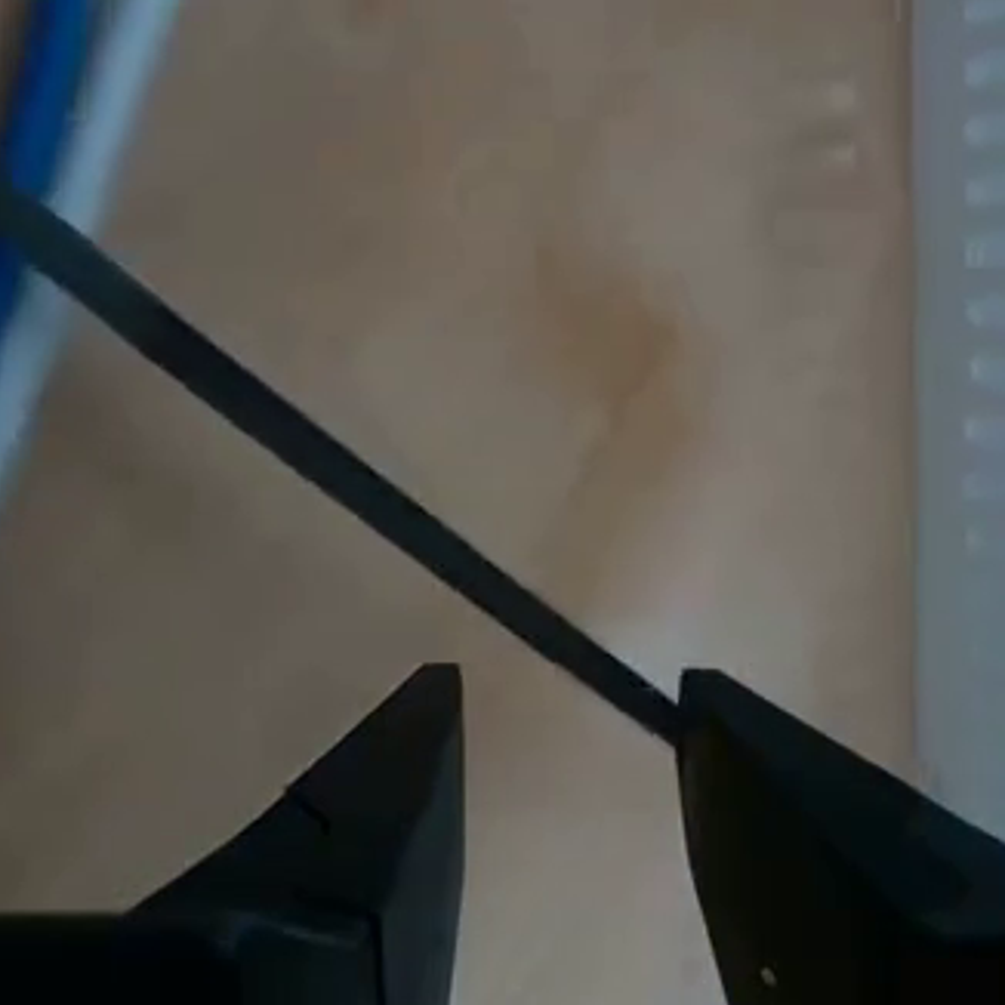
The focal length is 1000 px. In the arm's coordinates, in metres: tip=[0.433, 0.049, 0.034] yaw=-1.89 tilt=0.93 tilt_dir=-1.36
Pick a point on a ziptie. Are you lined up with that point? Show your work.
Ziptie: at (269, 405)
Going straight down, the gripper lands at: (362, 684)
Error right in the image ≈ -0.020 m
Error up in the image ≈ 0.033 m
Image right, in the arm's axes = (cos(yaw), sin(yaw)) = (cos(-1.89), sin(-1.89)) = (-0.314, -0.949)
Image up, in the arm's axes = (-sin(yaw), cos(yaw)) = (0.949, -0.314)
Move = error right × image right + error up × image up = -0.020 × (-0.314, -0.949) + 0.033 × (0.949, -0.314) = (0.038, 0.009) m
Goal = tip + move = (0.433, 0.049) + (0.038, 0.009) = (0.471, 0.058) m
Length of the move = √(0.038² + 0.009²) = 0.039 m
Lined up (within 0.02 m)? 0.039 ≥ 0.02, so no
